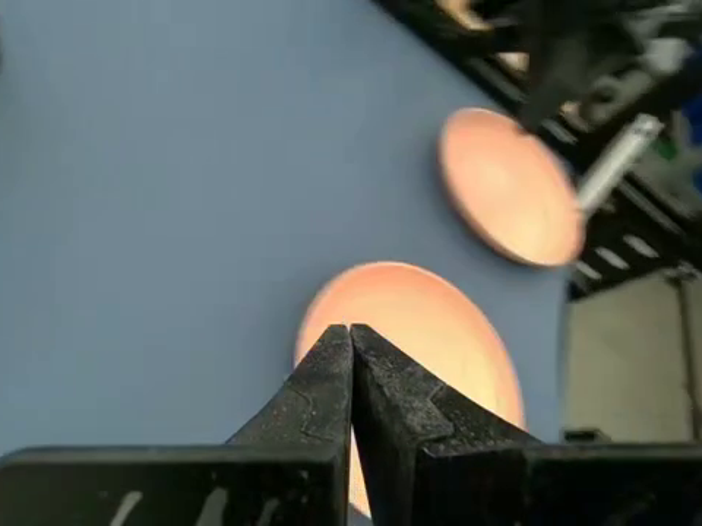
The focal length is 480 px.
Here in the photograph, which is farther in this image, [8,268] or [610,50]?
[610,50]

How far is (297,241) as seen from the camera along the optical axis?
0.369 metres

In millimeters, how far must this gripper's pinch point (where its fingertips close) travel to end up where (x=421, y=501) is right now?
52

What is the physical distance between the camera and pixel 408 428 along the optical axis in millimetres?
63

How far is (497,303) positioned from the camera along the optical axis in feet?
1.506

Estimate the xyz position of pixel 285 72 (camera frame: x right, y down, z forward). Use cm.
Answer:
(-6.2, -18.1, 44.7)

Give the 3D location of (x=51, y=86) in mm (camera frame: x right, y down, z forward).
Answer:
(-211, -125, 317)

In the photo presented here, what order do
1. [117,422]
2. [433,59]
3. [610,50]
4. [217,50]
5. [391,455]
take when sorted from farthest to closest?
[433,59], [217,50], [610,50], [117,422], [391,455]

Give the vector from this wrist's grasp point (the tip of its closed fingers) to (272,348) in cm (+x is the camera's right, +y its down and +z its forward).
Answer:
(-5.5, 3.8, 21.0)

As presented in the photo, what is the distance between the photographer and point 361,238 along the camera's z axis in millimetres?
404

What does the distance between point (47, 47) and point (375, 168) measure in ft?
0.925

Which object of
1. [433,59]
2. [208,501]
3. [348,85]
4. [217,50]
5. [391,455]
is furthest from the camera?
[433,59]

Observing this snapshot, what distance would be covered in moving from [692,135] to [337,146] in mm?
2475

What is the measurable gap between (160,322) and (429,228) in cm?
26.4

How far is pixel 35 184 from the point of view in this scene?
0.927 feet

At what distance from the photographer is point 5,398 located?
22.9 cm

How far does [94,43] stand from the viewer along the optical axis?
350 millimetres

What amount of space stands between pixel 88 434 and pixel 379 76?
44.0 cm

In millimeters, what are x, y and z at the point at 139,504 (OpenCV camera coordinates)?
(-16, 18, 34)

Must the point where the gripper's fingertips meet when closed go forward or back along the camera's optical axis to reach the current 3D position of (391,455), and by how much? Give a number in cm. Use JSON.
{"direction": "back", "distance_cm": 3.8}

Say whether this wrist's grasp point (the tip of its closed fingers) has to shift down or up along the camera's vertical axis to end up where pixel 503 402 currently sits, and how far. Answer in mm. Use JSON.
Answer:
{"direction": "down", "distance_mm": 91}

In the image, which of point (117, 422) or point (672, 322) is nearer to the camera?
point (117, 422)

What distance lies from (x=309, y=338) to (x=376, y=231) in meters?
0.136

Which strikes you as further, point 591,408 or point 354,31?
point 591,408

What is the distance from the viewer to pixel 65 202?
0.288 m

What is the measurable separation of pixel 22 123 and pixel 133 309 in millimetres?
147

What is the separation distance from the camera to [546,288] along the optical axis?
0.508 metres
